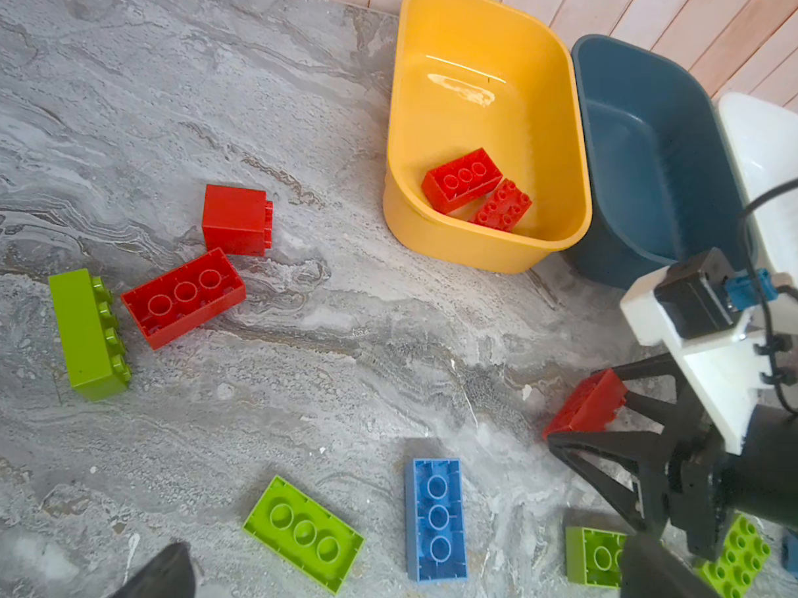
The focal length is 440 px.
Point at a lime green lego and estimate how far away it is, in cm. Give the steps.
Position in the image: (93, 345)
Opposite edges: (75, 271), (104, 397)
Apparent size = √((104 - 75)² + (397 - 271)²) = 129 px
Real size ≈ 6.9 cm
Distance from the camera = focal length · real size / apparent size = 440 · 6.9 / 129 = 23.5 cm
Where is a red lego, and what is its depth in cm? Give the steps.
Position in the image: (198, 291)
Opposite edges: (171, 271), (201, 324)
Apparent size = √((201 - 171)² + (324 - 271)²) = 61 px
Real size ≈ 3.7 cm
Distance from the camera = focal length · real size / apparent size = 440 · 3.7 / 61 = 26.7 cm
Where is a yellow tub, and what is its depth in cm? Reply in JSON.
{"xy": [483, 66], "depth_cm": 44.7}
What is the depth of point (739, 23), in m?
0.524
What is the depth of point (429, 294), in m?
0.347
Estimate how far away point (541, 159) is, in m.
0.411
